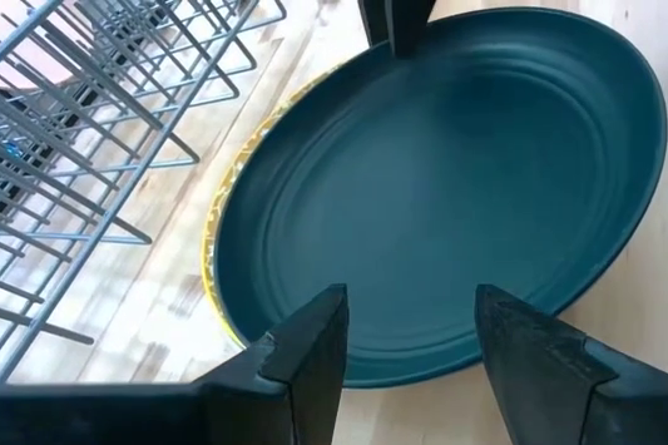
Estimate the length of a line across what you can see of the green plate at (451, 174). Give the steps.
Actual span ≈ 19.6 cm
Opposite edges: (230, 320), (649, 69)
Apparent span = √((649 − 230)² + (320 − 69)²) = 488 px
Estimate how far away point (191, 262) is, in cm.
29.9
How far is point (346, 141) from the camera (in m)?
0.238
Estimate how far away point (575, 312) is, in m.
0.173
